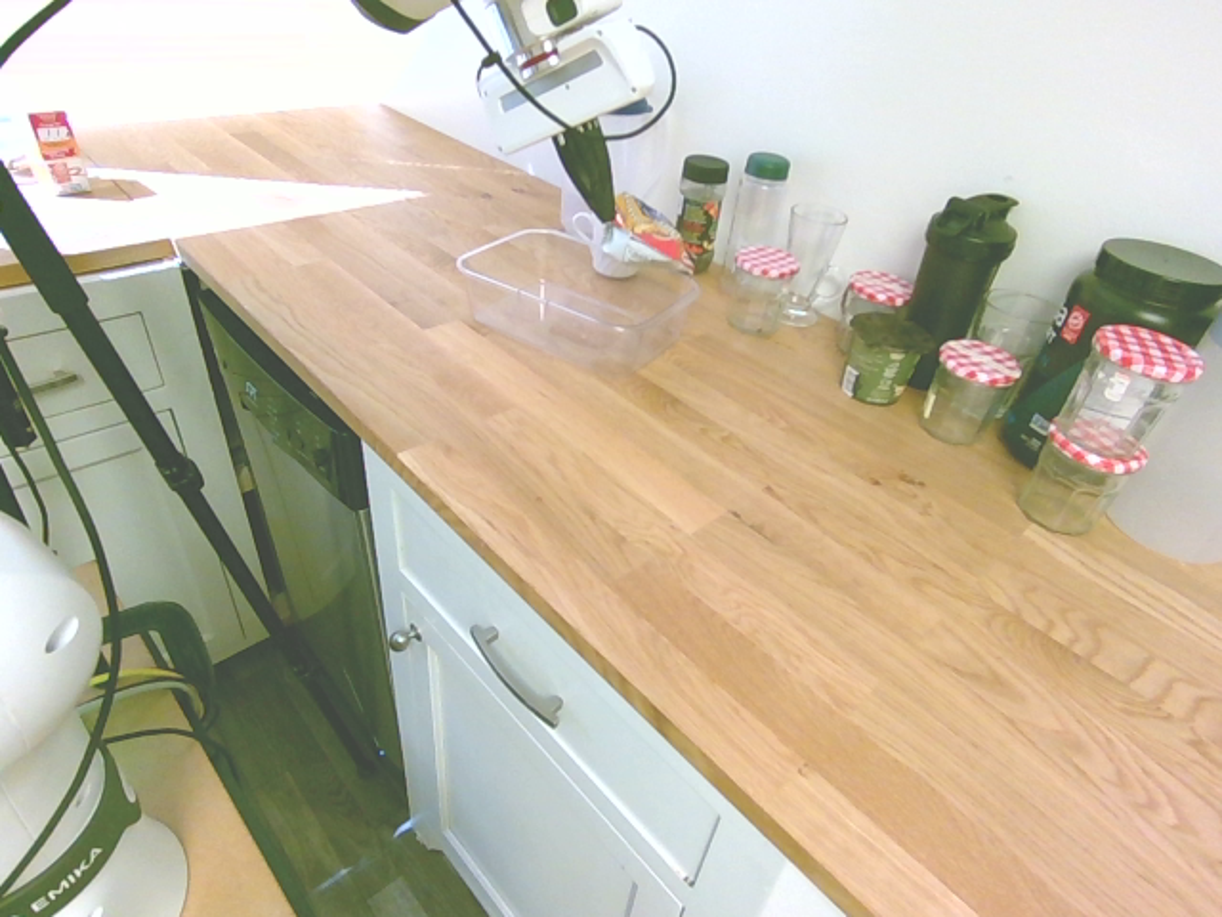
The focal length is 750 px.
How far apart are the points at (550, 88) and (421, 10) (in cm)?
14.1
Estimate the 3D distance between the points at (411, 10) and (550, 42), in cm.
13.1
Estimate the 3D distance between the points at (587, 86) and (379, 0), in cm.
19.4
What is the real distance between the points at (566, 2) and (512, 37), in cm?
6.5
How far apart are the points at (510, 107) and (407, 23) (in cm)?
14.0
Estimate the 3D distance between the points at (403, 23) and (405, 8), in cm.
2.0
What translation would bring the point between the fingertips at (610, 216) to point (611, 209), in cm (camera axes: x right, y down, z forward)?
0.2, -0.5, -1.0
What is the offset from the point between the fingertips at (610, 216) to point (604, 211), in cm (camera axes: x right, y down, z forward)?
-0.6, -0.2, -1.4
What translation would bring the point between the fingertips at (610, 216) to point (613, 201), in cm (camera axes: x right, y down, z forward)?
0.4, -1.3, -1.0
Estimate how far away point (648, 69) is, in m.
0.691
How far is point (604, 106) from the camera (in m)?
0.719
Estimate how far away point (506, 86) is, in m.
0.772
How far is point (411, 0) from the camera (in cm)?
63.7
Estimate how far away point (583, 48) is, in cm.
69.9
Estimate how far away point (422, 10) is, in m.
0.652
